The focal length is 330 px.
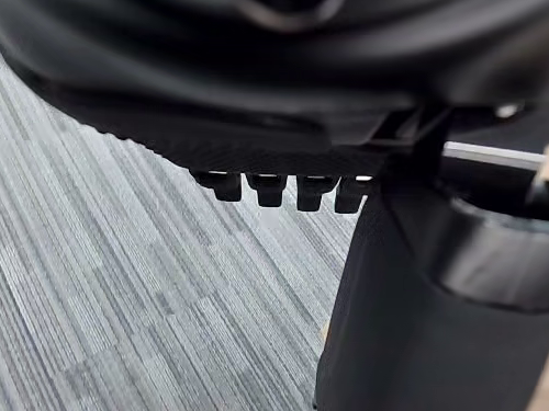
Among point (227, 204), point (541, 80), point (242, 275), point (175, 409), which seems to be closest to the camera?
point (541, 80)

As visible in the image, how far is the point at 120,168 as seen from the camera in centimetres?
72.1

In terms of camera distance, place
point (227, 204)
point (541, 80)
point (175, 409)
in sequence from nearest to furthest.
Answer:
point (541, 80), point (175, 409), point (227, 204)

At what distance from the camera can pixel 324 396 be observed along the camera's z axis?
0.061 m

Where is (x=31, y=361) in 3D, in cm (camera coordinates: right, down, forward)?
(-37.5, 24.0, 49.8)

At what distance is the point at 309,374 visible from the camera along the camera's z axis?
0.561 metres

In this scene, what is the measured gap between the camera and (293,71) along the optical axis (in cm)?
4.5

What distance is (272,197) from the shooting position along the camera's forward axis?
0.168m

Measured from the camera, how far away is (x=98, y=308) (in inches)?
21.99

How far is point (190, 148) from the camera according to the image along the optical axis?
0.218ft

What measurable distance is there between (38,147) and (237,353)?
579mm

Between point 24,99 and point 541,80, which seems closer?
point 541,80

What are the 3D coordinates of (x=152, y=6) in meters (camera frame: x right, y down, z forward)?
(-0.014, -0.024, 0.043)

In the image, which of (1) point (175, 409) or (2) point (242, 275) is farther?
(2) point (242, 275)

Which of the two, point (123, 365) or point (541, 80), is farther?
point (123, 365)

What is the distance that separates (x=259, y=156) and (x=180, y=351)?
0.560 metres

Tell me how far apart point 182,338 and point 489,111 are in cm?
59.8

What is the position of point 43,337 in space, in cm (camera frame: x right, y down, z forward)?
(-36.9, 21.1, 52.0)

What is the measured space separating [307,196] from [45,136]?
2.578 feet

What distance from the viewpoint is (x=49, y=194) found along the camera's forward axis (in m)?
0.658

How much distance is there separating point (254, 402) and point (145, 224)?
1.295 feet

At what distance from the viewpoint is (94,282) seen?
0.582 m

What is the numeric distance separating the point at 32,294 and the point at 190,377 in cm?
29.7
